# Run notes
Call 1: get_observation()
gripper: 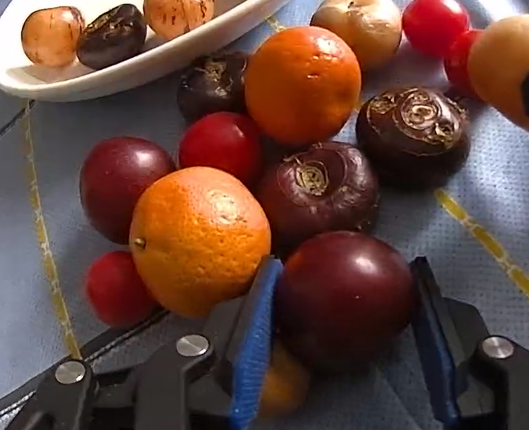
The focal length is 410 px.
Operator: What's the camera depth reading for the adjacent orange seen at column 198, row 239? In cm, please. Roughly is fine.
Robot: 11
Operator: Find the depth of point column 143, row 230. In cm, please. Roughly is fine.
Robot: 12
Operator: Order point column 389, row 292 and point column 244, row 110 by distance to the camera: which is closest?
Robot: point column 389, row 292
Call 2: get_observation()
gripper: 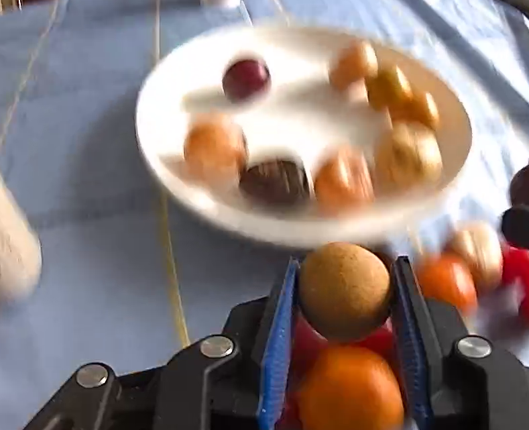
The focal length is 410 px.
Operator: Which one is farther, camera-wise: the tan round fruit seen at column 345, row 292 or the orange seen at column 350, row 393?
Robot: orange
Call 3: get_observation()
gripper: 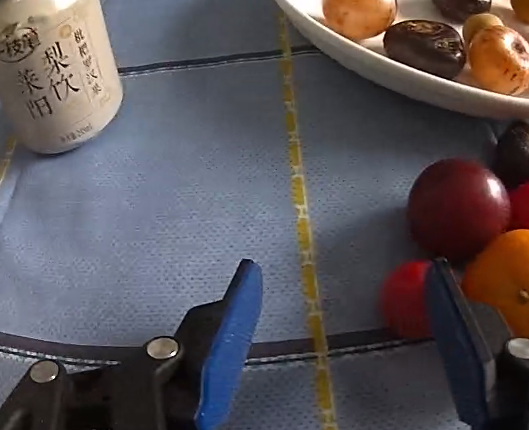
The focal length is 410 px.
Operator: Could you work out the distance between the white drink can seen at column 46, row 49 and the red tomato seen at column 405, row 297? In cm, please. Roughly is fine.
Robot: 17
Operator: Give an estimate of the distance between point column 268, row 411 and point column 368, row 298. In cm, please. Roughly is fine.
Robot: 5
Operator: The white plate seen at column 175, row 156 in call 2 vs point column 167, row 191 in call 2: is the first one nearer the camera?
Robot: no
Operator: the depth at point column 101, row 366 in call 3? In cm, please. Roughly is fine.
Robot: 14
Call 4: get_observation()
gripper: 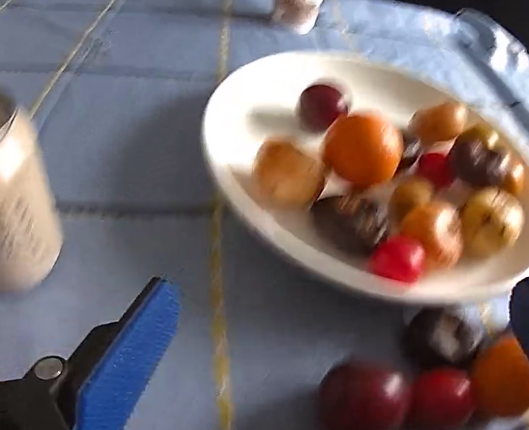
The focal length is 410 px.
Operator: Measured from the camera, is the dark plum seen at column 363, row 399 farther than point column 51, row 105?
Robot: no
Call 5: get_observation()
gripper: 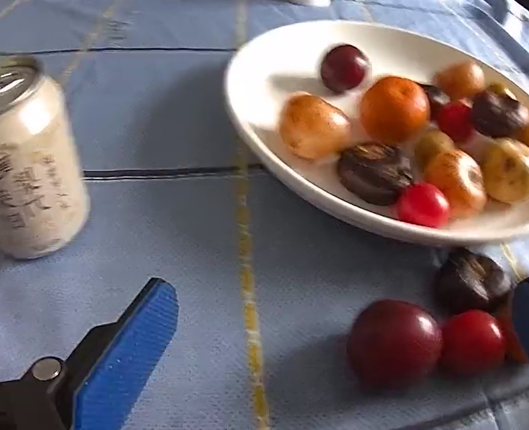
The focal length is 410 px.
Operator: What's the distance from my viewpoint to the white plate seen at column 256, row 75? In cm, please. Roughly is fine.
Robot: 29
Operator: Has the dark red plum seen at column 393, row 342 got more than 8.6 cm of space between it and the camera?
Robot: yes
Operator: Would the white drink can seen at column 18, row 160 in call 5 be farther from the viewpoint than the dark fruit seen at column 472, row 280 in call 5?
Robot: no
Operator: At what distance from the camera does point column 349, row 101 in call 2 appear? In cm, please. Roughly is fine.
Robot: 34
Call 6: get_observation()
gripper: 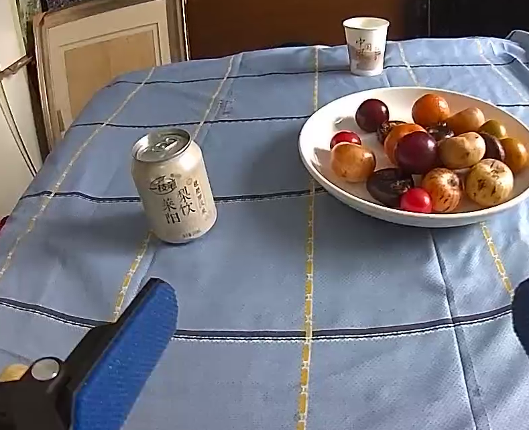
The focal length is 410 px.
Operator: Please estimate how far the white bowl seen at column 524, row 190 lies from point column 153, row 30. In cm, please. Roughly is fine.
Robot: 134
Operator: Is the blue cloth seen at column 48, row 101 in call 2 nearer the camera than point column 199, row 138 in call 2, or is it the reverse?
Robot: point column 199, row 138 in call 2
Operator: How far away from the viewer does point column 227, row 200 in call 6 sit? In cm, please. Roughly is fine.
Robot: 42
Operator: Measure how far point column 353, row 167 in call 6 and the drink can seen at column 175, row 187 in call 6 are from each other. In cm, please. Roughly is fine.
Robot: 16
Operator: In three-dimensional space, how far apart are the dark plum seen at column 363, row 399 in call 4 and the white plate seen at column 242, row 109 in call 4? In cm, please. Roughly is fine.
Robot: 22
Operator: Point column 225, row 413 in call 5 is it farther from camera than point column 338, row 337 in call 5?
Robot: no
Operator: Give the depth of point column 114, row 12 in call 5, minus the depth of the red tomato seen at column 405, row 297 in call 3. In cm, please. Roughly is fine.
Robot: 29
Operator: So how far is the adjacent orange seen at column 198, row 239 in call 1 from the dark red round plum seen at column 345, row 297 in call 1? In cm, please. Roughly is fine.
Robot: 4
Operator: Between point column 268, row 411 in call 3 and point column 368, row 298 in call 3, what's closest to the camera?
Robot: point column 268, row 411 in call 3
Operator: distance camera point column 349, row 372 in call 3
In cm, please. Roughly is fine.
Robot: 13
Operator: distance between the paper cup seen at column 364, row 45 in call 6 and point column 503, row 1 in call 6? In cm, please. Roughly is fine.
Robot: 96
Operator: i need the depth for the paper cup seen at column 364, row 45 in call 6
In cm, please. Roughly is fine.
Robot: 58
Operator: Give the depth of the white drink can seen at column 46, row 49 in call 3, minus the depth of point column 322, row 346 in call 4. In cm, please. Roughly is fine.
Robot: -6
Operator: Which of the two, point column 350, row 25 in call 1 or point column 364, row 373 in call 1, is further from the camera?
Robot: point column 350, row 25 in call 1
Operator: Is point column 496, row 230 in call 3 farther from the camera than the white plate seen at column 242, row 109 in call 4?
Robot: no
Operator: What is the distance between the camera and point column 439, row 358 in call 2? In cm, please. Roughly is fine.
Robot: 7
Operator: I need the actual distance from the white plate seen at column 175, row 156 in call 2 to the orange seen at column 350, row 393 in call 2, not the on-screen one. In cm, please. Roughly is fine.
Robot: 19
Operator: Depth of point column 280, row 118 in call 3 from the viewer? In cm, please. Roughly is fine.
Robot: 20
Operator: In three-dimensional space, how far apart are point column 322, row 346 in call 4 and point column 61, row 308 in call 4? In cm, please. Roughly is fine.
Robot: 14
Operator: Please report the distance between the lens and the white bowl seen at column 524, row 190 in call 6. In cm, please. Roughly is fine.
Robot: 31
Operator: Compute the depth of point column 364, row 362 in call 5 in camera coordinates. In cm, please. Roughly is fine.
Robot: 16
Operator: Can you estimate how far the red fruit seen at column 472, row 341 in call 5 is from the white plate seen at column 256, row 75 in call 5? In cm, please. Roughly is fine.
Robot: 23
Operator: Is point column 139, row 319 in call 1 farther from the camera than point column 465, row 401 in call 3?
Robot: yes
